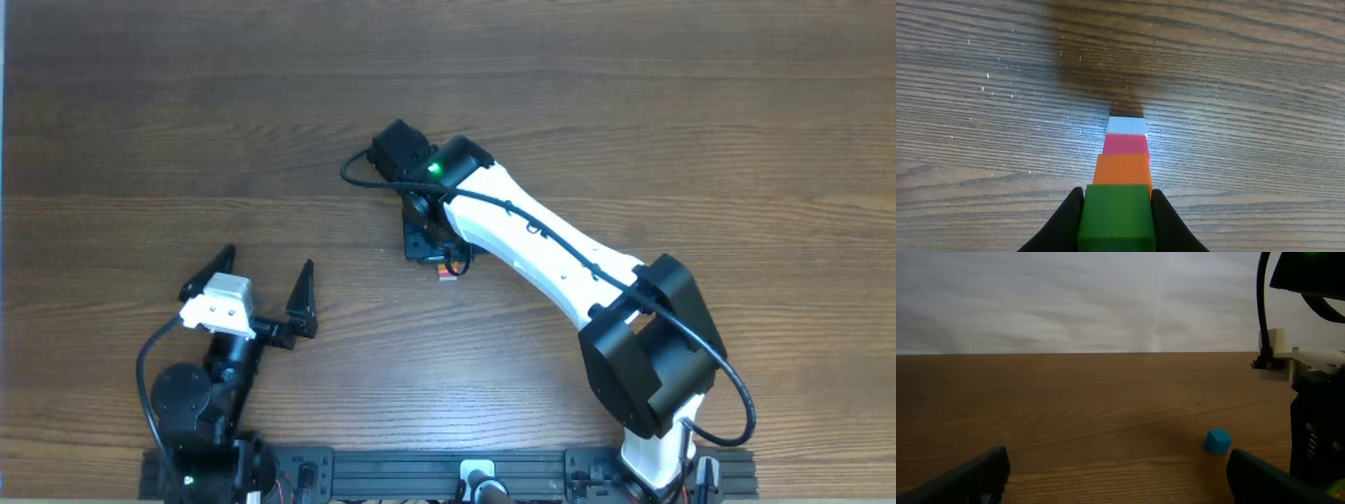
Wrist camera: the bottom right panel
**Question:** is the blue cube at <1218, 441> over 0.08 m wide
Answer yes or no.
**Answer:** No

